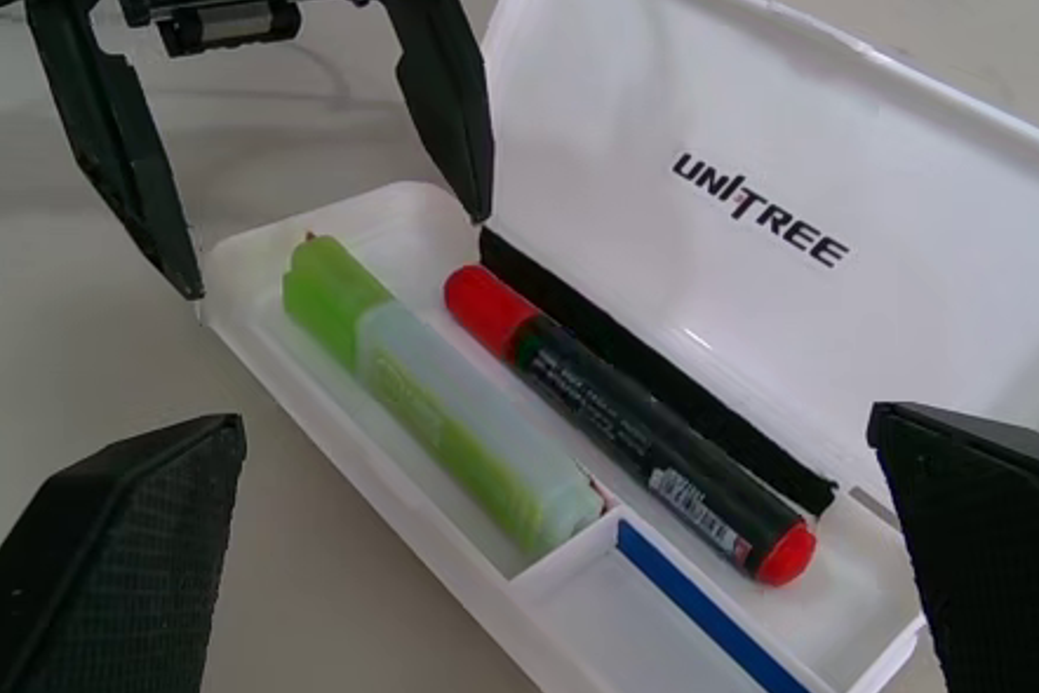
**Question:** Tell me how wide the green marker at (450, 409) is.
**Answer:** ~23 mm

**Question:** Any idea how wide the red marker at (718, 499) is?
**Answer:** ~18 mm

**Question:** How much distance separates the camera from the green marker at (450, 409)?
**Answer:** ~232 mm

